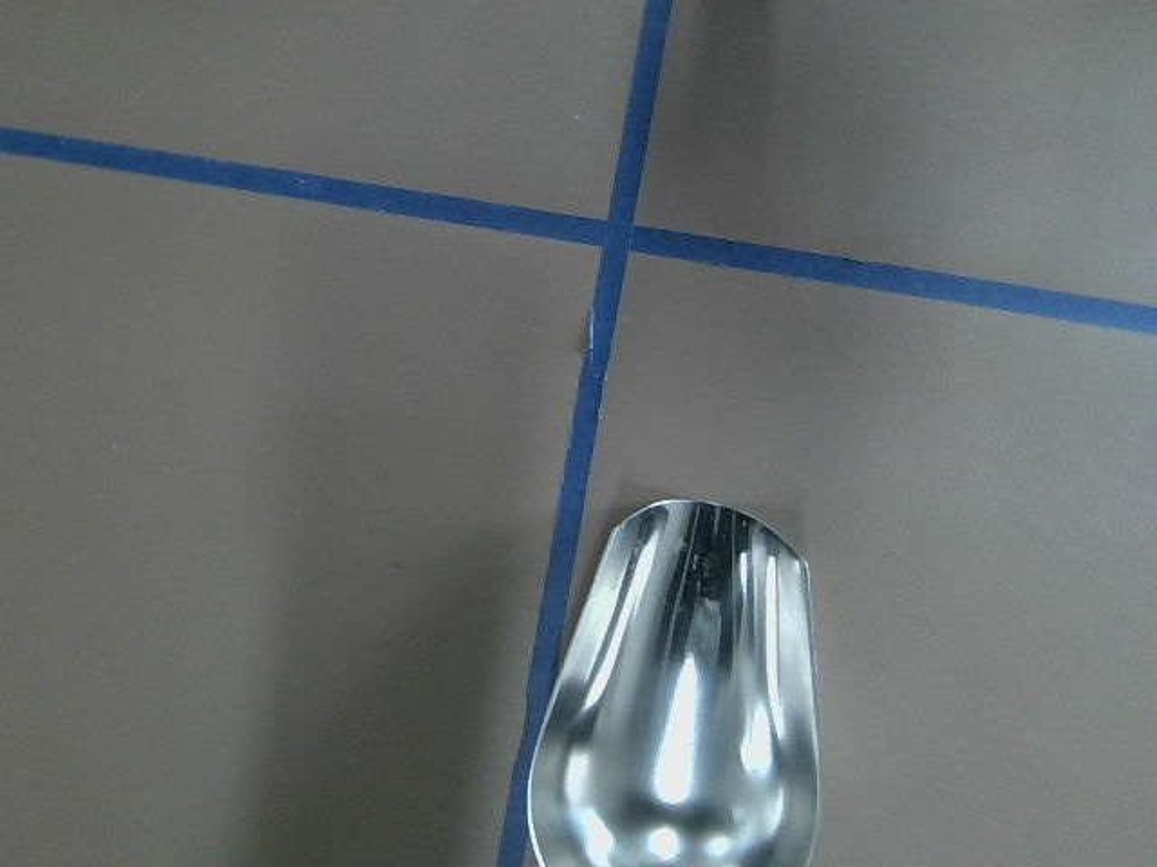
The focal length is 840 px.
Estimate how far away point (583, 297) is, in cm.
31.8
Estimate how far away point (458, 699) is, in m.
0.323
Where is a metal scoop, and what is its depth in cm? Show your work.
Position in the image: (677, 754)
Edges: (557, 683), (812, 683)
Size in the image = 812 - 557 = 255 px
Physical size ≈ 9.2 cm
Depth = focal length · physical size / size in the image = 840 · 9.2 / 255 = 30.3 cm
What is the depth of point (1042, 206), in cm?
30.9
